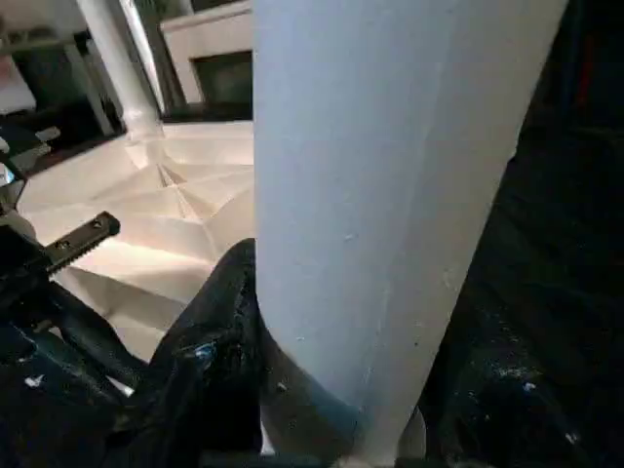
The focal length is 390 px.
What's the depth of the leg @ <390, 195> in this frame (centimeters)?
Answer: Its depth is about 5.0 cm.
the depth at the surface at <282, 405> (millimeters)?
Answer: It's 77 mm away.
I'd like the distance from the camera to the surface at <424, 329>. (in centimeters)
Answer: Approximately 6.4 cm.
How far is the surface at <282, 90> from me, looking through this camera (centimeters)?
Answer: Roughly 5.0 cm from the viewpoint.
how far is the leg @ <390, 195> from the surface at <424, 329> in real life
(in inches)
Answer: Around 1.1 in.
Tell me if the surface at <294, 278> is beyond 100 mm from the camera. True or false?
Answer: false
